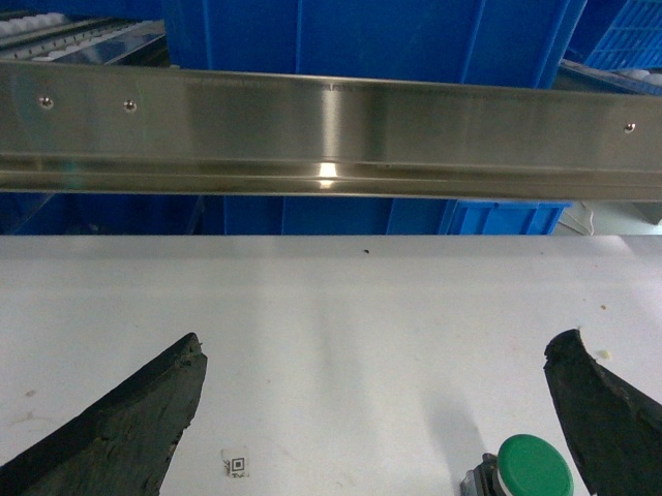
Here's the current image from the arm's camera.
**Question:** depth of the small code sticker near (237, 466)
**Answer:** 26.9 centimeters.

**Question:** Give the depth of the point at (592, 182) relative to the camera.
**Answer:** 38.9 centimeters.

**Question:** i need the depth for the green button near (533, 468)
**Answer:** 20.9 centimeters.

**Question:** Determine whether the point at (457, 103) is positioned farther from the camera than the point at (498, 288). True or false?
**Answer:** False.

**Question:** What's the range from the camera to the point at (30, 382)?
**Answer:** 29.9 centimeters.

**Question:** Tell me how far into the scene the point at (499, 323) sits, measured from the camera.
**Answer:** 37.8 centimeters.

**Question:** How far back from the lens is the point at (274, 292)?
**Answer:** 38.0 centimeters.

